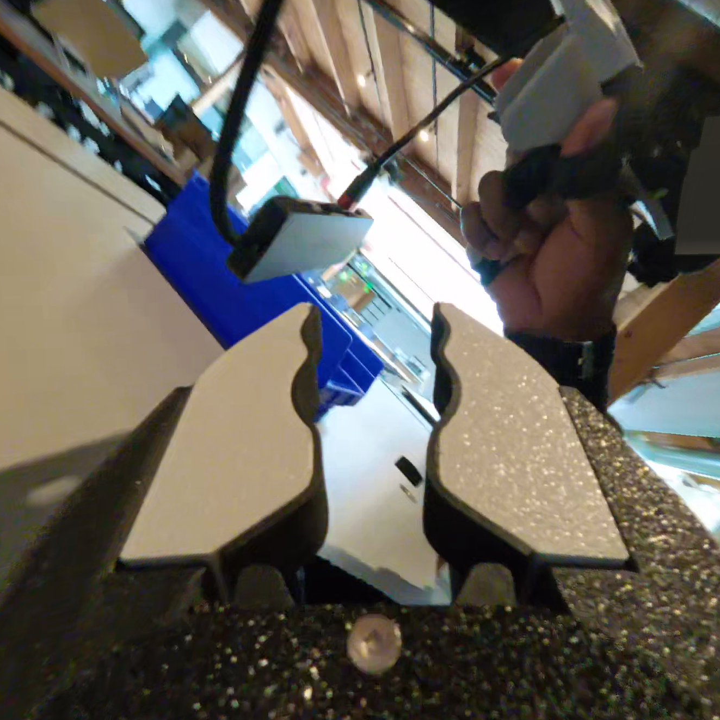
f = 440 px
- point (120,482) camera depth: 0.075 metres
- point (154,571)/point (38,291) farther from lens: Point (38,291)
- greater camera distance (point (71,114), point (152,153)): Point (152,153)
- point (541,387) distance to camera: 0.094 metres
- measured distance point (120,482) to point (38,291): 0.236 metres
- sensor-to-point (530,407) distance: 0.088 metres
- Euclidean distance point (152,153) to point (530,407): 2.342 metres
